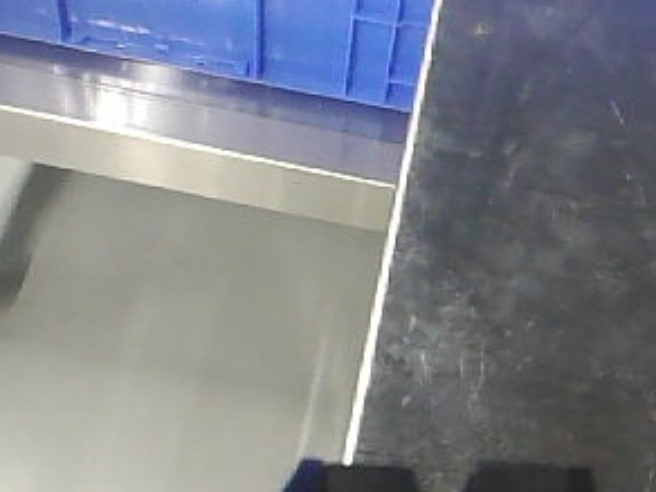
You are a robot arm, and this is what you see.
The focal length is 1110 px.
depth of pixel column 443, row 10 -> 31.6 cm.
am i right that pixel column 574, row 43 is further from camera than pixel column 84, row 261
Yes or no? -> No.
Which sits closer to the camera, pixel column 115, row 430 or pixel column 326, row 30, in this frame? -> Pixel column 326, row 30.
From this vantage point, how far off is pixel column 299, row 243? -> 127.7 cm.
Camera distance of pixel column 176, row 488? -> 110.6 cm.
